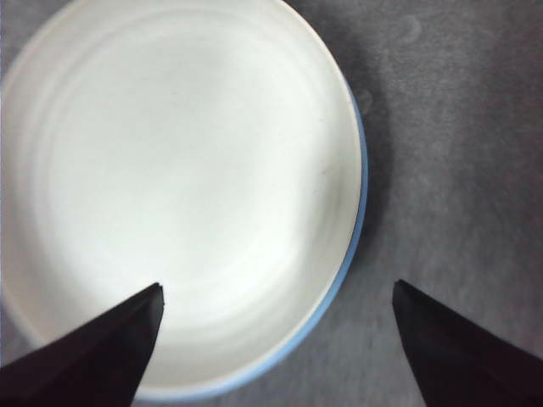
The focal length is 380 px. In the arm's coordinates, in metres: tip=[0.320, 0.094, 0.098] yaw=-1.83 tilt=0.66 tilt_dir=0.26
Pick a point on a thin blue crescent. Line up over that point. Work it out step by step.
Thin blue crescent: pixel (361, 170)
Spot straight below the gripper: (319, 289)
Error right in the picture ≈ 0.020 m
Error up in the picture ≈ 0.052 m
Picture right, in the arm's axes = (cos(yaw), sin(yaw)) = (cos(-1.83), sin(-1.83)) = (-0.256, -0.967)
Picture up, in the arm's axes = (-sin(yaw), cos(yaw)) = (0.967, -0.256)
Move = error right × picture right + error up × picture up = 0.020 × (-0.256, -0.967) + 0.052 × (0.967, -0.256) = (0.045, -0.033) m
Target = tip + move = (0.320, 0.094) + (0.045, -0.033) = (0.365, 0.061) m
Distance to move = √(0.045² + (-0.033)²) = 0.056 m
Lined up before moving (within 0.02 m)? 0.056 ≥ 0.02, so no
